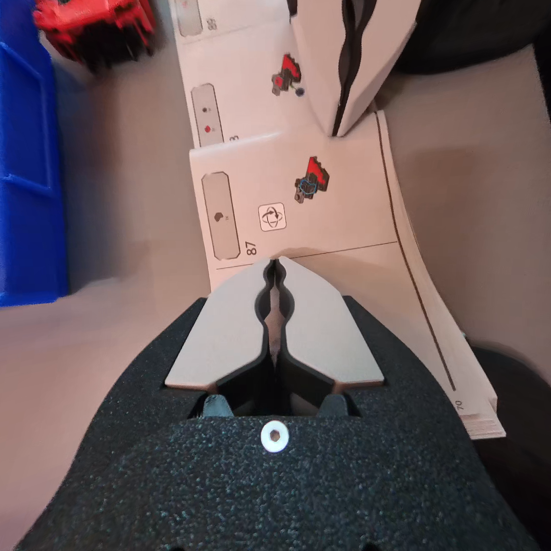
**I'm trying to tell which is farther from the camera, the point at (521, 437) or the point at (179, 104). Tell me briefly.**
Probably the point at (179, 104).

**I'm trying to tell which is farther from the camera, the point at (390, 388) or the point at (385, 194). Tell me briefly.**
Probably the point at (385, 194).

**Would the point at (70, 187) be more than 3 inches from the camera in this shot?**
Yes.

